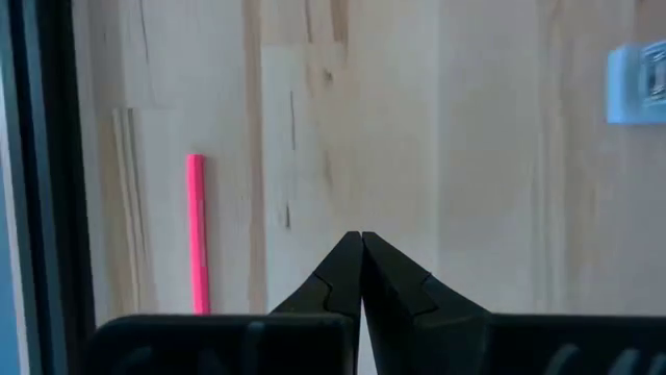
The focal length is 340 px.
If you stretched a string from the pink stick near (196, 231) straight to point (631, 164), how long would it be? Use meters. Just the number.
0.217
How far back from the lens is the pink stick near (196, 231)? Use meters. Just the number.
0.175
Estimate depth: point (312, 180). Use meters. Just the number.
0.170
From this vantage point, how far off is point (91, 92)? Use meters. Just the number.
0.174
How far is point (312, 180) from point (91, 92)? Use meters. Just the number.
0.125
